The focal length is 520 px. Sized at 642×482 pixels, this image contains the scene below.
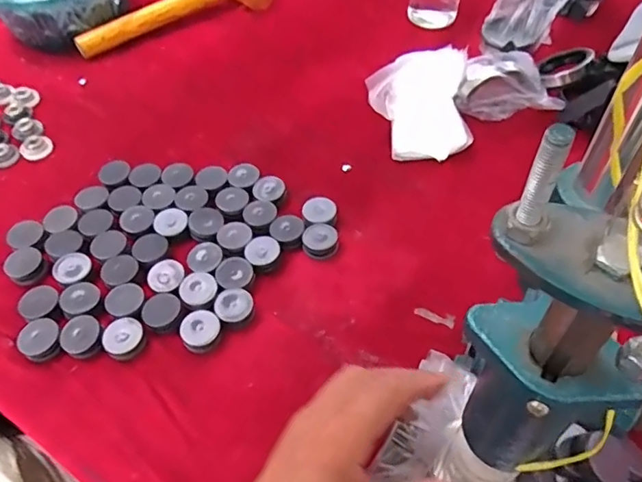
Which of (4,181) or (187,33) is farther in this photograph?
(187,33)

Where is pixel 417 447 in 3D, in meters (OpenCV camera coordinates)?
(0.064, 0.137, 0.348)

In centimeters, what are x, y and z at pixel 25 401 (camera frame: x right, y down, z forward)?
(-23.9, 13.0, 42.3)

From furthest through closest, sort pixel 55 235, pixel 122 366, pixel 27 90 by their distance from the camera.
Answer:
pixel 27 90
pixel 55 235
pixel 122 366

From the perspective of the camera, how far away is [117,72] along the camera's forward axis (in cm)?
68.7

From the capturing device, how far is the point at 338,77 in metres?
0.695

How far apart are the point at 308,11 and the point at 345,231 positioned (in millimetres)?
429

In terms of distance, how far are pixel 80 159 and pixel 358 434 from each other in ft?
1.482

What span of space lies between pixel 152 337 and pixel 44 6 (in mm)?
513

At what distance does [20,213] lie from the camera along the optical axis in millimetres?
531

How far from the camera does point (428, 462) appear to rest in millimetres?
335

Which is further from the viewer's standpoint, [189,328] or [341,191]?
[341,191]

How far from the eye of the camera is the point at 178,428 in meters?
0.398

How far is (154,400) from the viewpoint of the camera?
1.353 ft

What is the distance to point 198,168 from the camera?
0.559 m

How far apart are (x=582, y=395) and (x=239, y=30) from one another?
684mm

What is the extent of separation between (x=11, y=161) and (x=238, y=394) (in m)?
0.400

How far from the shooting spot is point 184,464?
0.381m

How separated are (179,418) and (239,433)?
49 millimetres

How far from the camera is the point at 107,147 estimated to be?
0.581 metres

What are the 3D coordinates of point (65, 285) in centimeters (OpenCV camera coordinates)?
(-23.1, 4.0, 47.3)

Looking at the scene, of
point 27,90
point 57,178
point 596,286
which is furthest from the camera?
point 27,90

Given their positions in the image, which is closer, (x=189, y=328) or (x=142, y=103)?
(x=189, y=328)
